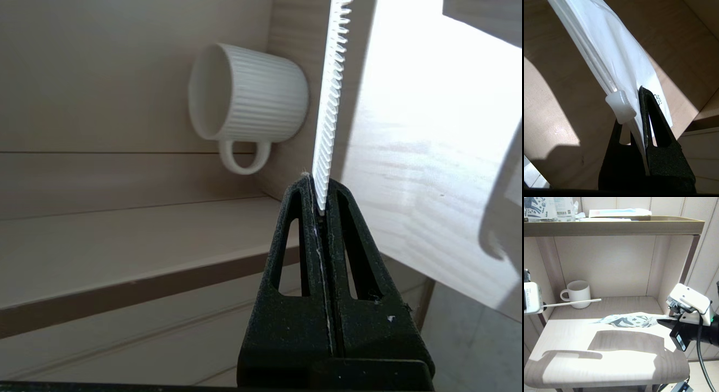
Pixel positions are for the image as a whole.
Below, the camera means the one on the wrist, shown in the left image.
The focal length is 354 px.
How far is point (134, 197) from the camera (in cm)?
38.4
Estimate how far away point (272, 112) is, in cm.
35.2
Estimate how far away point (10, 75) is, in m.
0.296
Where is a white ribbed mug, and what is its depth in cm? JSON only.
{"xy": [247, 103], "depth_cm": 32.9}
